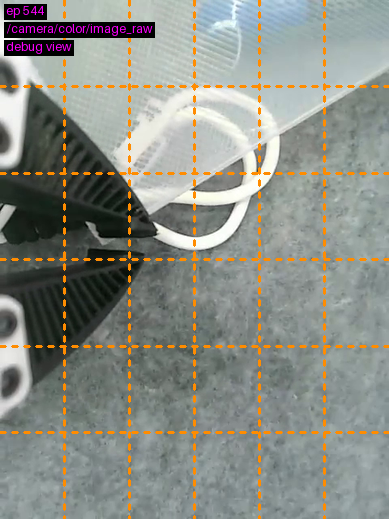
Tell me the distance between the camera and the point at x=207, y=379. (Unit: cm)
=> 16.1 cm
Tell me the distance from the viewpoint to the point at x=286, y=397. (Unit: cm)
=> 16.8 cm
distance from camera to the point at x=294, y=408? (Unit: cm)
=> 17.0 cm
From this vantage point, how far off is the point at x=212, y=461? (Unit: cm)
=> 16.6 cm
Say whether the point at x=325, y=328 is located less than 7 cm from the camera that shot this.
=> no
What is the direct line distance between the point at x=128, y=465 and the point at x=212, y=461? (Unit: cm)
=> 3.8 cm
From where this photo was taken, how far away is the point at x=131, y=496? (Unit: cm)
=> 16.1 cm
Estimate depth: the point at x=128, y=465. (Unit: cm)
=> 15.9 cm
